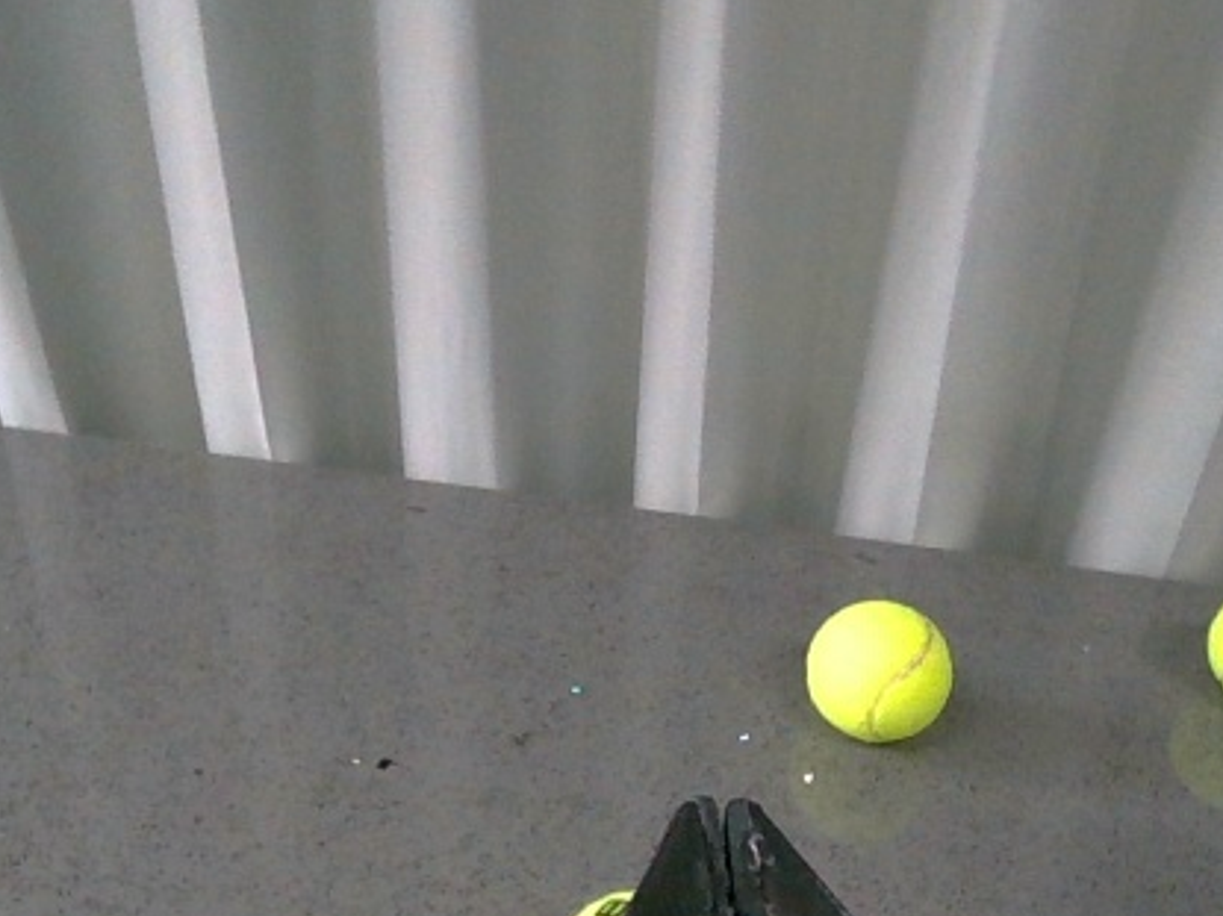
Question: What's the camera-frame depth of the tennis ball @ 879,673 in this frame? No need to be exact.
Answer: 53 centimetres

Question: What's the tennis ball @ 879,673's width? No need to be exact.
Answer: 7 centimetres

